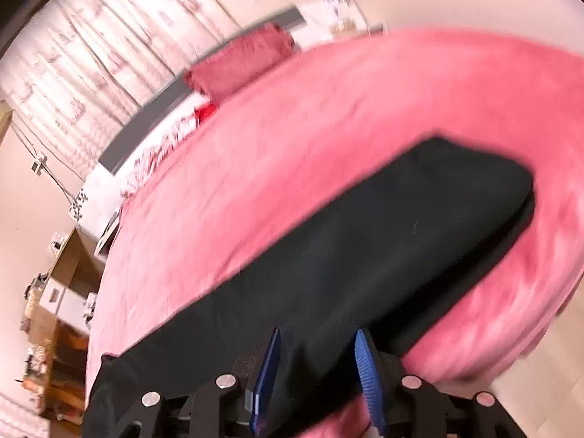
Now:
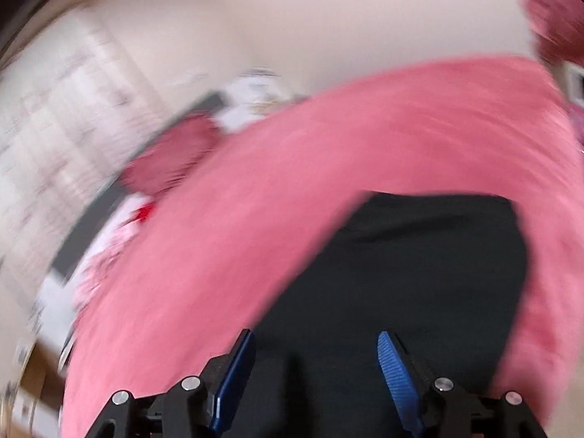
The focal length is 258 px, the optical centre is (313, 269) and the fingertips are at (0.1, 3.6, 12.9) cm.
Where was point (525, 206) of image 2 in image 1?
[543, 179]
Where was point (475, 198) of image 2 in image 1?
[506, 160]
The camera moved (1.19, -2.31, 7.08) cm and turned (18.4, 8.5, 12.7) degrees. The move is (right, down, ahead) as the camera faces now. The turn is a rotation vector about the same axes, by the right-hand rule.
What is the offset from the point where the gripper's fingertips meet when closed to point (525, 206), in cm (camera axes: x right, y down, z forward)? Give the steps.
Same point in image 1: (543, 179)
Lens distortion: too large to triangulate
Depth by eye ~ 13.5 cm
Right of the camera ~ 15.5 cm
Down from the camera ~ -4.6 cm
Offset = (right, down, depth) - fingertips = (15.5, -4.6, 13.5) - (0.1, 3.6, 12.9) = (15.4, -8.2, 0.6) cm
Between the fingers? no
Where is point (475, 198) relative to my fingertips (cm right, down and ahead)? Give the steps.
Same point in image 1: (506, 160)
Lens distortion: too large to triangulate
Depth by eye ~ 16.1 cm
Right of the camera ~ 12.3 cm
Down from the camera ~ -5.4 cm
Offset = (right, down, depth) - fingertips = (12.3, -5.4, 16.1) - (0.1, 3.6, 12.9) = (12.2, -9.0, 3.2) cm
Between the fingers? no
